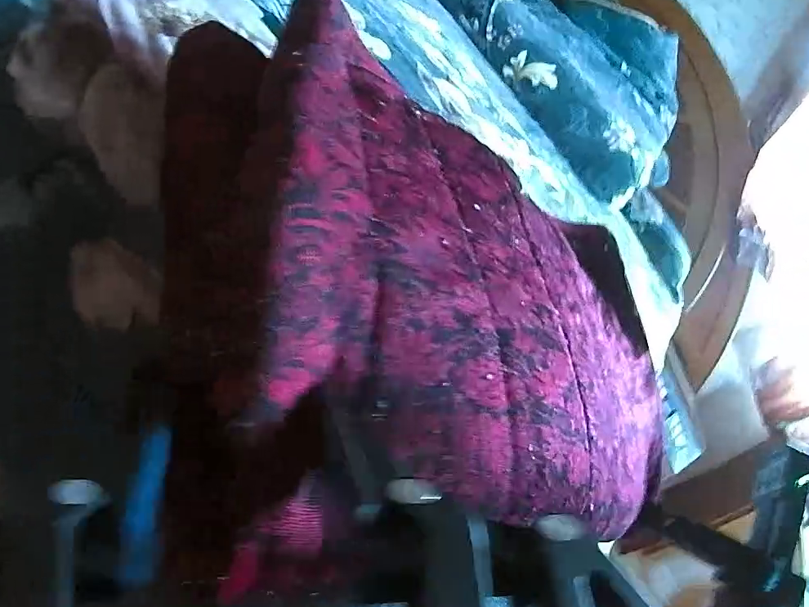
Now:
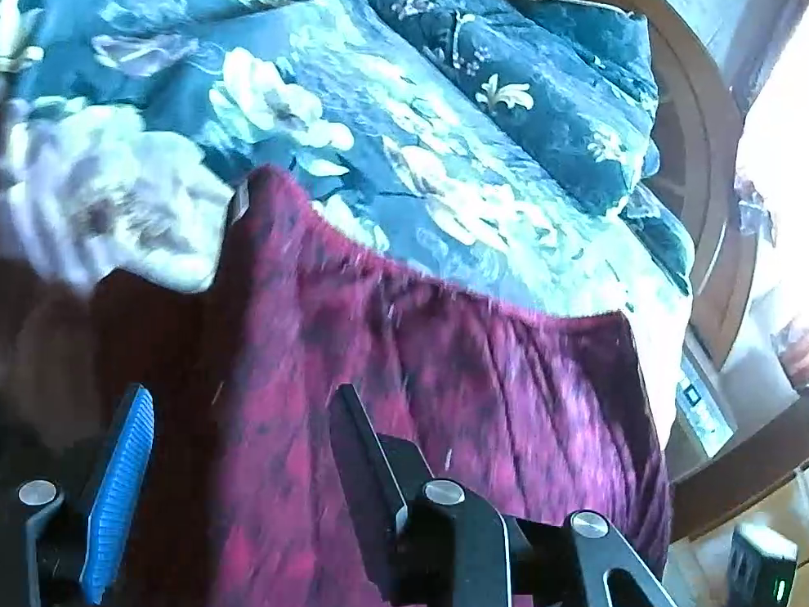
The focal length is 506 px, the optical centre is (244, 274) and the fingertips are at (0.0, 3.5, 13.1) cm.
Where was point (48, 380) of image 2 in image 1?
[111, 123]
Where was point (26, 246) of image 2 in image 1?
[106, 24]
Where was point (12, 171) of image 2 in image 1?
out of view
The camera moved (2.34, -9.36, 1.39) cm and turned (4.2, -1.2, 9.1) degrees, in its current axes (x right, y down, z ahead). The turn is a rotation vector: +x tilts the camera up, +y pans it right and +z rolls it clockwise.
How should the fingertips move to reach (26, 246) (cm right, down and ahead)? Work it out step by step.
Same point in image 1: (106, 24)
Lens distortion: too large to triangulate
Depth ~ 25.6 cm
Right of the camera ~ -11.8 cm
Down from the camera ~ -1.5 cm
Offset = (right, down, depth) - fingertips = (-11.8, -1.5, 25.6) - (0.0, 3.5, 13.1) = (-11.8, -5.0, 12.5) cm
Is that point where the fingertips would close? no
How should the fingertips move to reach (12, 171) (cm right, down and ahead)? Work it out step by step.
Same point in image 1: out of view, so can't triangulate
Depth ~ 27.5 cm
Right of the camera ~ -13.8 cm
Down from the camera ~ -6.1 cm
Offset = (right, down, depth) - fingertips = (-13.8, -6.1, 27.5) - (0.0, 3.5, 13.1) = (-13.8, -9.6, 14.4) cm
Is that point where the fingertips would close? no
